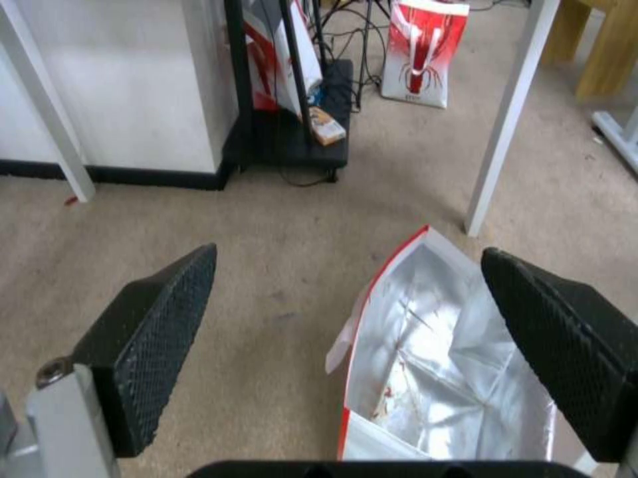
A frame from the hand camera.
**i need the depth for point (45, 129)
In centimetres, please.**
I'd say 89.2 centimetres.

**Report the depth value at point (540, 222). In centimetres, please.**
96.9 centimetres, roughly.

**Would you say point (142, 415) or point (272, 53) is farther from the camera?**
Farther: point (272, 53)

